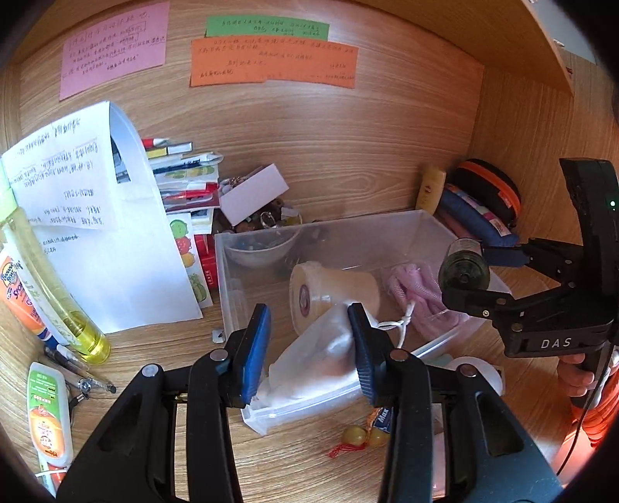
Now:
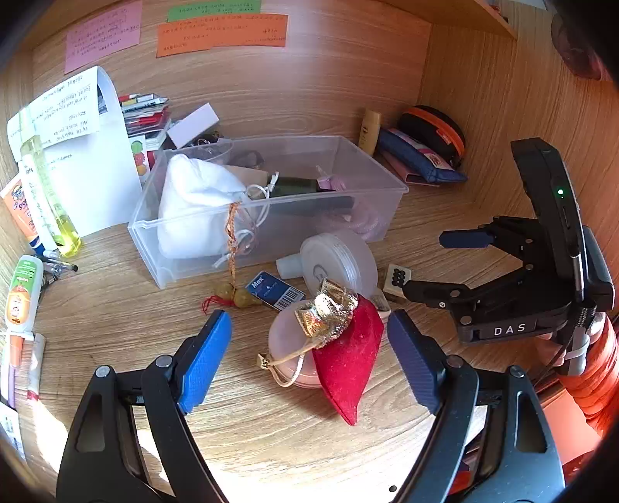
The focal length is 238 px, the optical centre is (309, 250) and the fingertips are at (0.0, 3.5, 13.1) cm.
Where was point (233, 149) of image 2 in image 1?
[303, 227]
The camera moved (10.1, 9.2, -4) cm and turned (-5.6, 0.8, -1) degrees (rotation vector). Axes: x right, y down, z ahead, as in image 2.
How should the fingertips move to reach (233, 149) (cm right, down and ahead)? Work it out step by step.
In image 1: (303, 227)
Lens distortion: too large to triangulate
Estimated depth ≈ 28.4 cm
Right of the camera ≈ -10.2 cm
Down from the camera ≈ -13.4 cm
Offset = (right, down, depth) - fingertips = (-10.2, -13.4, 28.4) - (0.0, 3.5, 13.1) = (-10.2, -16.9, 15.3) cm
Would the fingertips close on that exact spot? no
